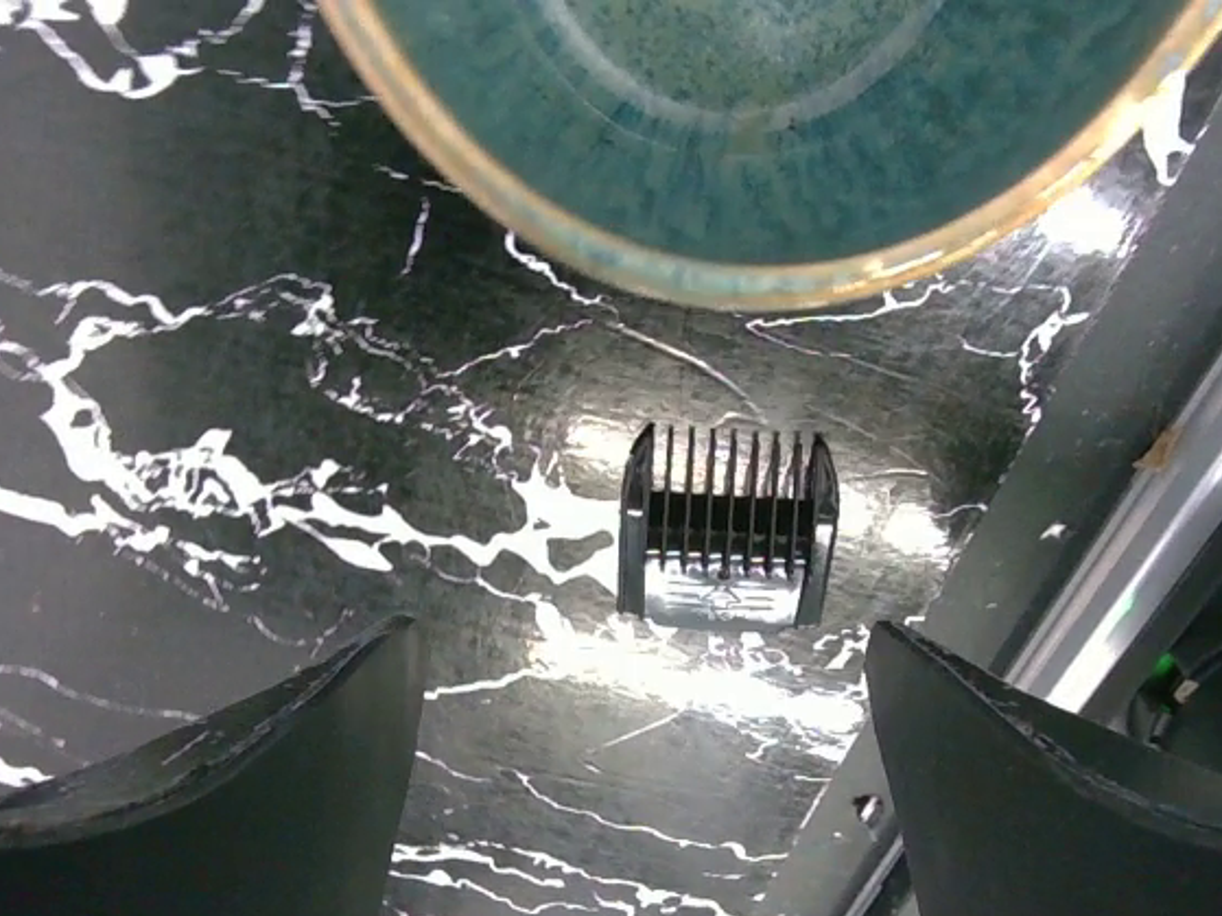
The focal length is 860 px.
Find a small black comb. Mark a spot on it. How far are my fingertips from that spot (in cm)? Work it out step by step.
Where the fingertips would meet: at (643, 646), depth ~ 14.9 cm
Small black comb: at (729, 530), depth ~ 20.0 cm
Forward = object depth - fingertip depth = 20.0 - 14.9 = 5.1 cm
Right of the fingertips ~ 1.9 cm
Down from the fingertips ~ -2.0 cm
Straight-line distance = sqrt(forward**2 + right**2 + down**2) = sqrt(5.1**2 + 1.9**2 + (-2.0)**2) = 5.8 cm
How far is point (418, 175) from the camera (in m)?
0.17
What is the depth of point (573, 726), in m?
0.24
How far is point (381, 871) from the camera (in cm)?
12.4
